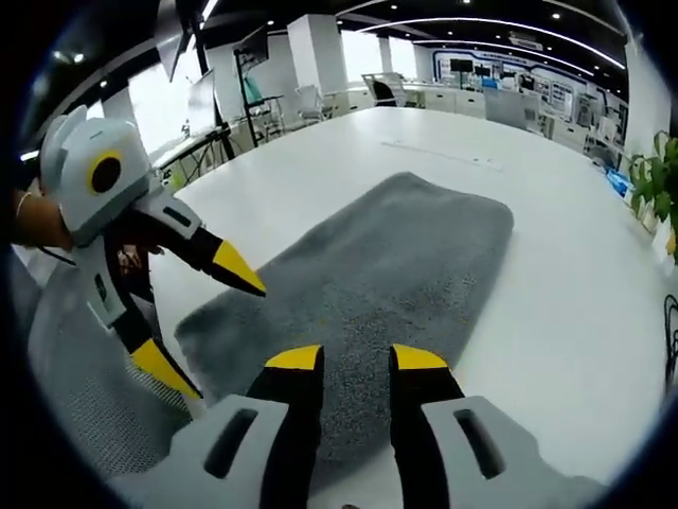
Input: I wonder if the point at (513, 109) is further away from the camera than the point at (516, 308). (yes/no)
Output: yes
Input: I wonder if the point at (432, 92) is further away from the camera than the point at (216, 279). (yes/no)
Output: yes
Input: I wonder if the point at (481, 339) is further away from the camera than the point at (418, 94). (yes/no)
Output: no
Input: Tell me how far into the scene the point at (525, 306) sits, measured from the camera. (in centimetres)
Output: 15.5 centimeters
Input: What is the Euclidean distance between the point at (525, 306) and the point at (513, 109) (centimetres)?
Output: 239.3 centimeters
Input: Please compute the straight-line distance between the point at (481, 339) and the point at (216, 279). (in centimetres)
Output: 21.2 centimeters
